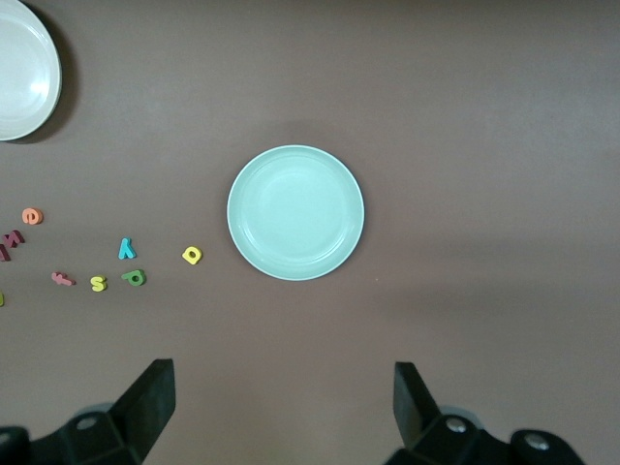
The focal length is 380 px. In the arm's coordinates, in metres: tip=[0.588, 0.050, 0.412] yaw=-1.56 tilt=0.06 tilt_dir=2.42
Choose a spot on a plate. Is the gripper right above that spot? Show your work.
Plate: at (295, 202)
Going straight down, the gripper lands at: (313, 229)
Error right in the picture ~ -0.027 m
Error up in the picture ~ 0.040 m
Picture right, in the arm's axes = (cos(yaw), sin(yaw)) = (cos(-1.56), sin(-1.56)) = (0.011, -1.000)
Picture up, in the arm's axes = (-sin(yaw), cos(yaw)) = (1.000, 0.011)
Move = error right * picture right + error up * picture up = -0.027 * (0.011, -1.000) + 0.040 * (1.000, 0.011) = (0.040, 0.027) m
Goal = tip + move = (0.588, 0.050) + (0.040, 0.027) = (0.628, 0.077) m
Length of the move = sqrt(0.040**2 + 0.027**2) = 0.048 m
Lined up (within 0.02 m)? 0.048 >= 0.02, so no
